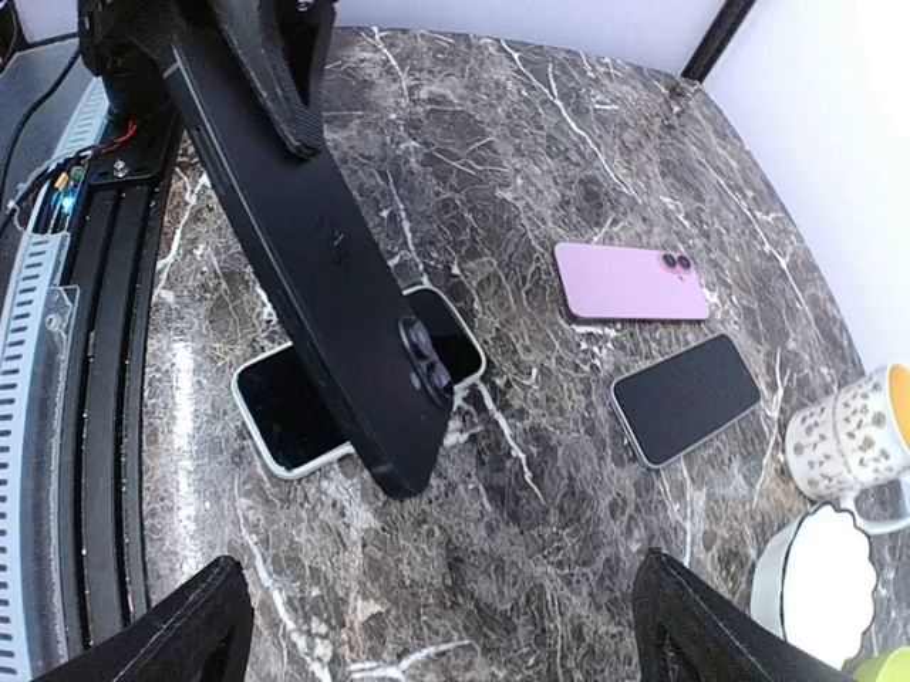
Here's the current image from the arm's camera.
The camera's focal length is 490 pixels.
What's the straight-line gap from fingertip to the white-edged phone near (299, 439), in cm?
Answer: About 18.7 cm
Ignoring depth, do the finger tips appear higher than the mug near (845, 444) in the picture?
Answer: No
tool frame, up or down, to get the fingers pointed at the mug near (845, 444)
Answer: Down
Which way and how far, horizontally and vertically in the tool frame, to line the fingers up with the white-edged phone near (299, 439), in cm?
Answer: 8.1 cm to the left, 7.5 cm down
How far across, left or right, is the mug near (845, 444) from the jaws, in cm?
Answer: 30.5 cm to the right
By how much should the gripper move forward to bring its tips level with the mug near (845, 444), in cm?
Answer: About 15.5 cm
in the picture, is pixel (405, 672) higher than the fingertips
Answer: No
